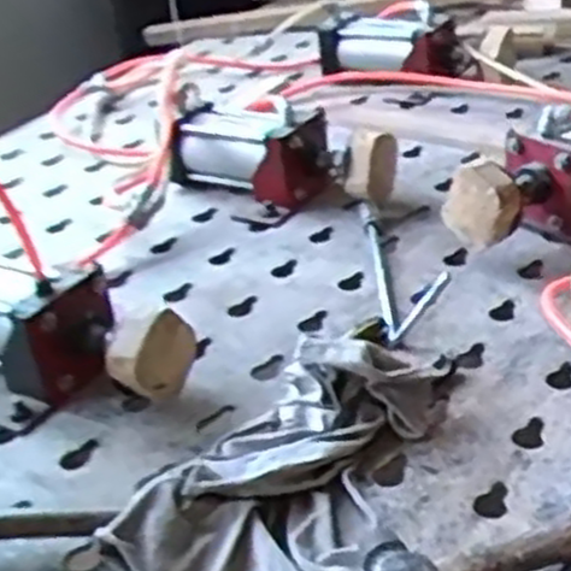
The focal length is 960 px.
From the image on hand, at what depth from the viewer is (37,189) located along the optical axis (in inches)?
56.08

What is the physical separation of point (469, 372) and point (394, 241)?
273 millimetres

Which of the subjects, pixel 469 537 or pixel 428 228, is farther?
pixel 428 228

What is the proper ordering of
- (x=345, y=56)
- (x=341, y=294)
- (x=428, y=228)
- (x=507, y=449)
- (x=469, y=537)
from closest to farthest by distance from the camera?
(x=469, y=537) → (x=507, y=449) → (x=341, y=294) → (x=428, y=228) → (x=345, y=56)

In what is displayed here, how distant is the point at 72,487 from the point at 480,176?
0.50 metres

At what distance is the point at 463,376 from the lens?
0.88m

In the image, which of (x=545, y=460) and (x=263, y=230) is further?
(x=263, y=230)

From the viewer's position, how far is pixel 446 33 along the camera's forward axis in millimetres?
1496

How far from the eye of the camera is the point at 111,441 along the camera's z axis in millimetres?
860

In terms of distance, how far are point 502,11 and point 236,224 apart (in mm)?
862

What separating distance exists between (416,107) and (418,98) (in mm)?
19

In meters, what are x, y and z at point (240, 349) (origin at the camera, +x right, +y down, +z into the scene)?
(-0.045, 0.065, 0.966)

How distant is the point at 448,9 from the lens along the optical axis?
180.8 cm

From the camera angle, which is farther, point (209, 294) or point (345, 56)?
point (345, 56)

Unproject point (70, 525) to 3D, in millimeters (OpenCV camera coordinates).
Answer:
(-164, 183, 733)

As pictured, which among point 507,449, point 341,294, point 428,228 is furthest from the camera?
point 428,228

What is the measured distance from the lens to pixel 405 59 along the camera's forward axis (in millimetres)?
1522

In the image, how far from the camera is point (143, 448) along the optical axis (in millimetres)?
852

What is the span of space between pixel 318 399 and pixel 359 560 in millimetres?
172

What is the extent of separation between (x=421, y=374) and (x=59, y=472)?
12.74 inches

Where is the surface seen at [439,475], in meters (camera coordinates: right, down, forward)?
(0.125, 0.154, 0.770)

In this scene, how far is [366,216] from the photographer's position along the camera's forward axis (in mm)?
1147

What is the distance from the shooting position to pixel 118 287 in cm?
109.3
